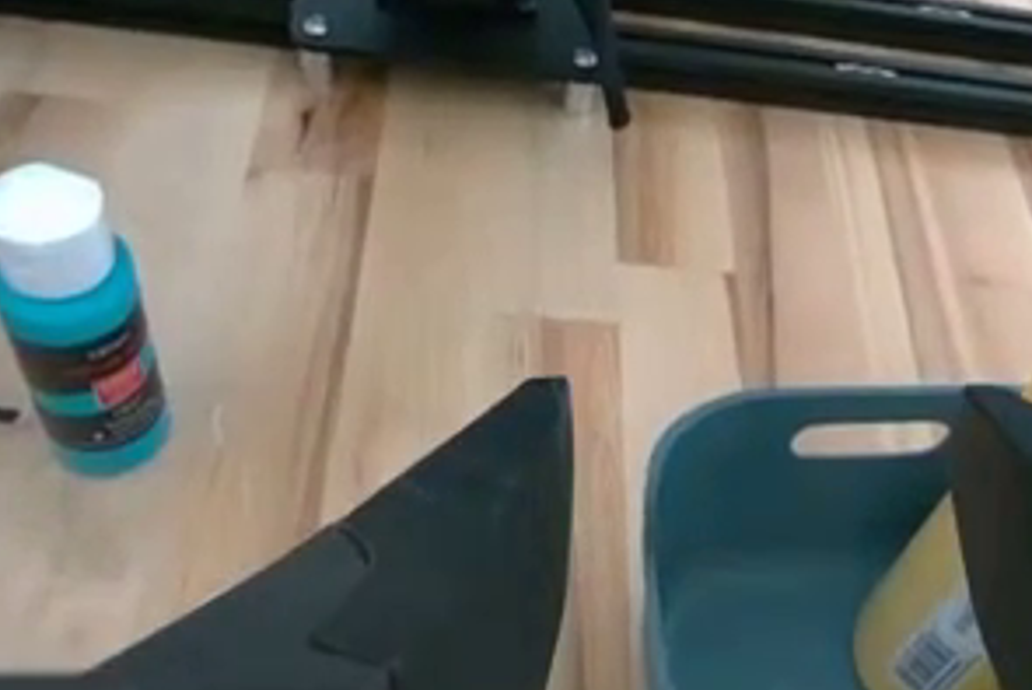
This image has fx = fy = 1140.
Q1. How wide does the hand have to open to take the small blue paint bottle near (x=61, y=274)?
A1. roughly 3.2 cm

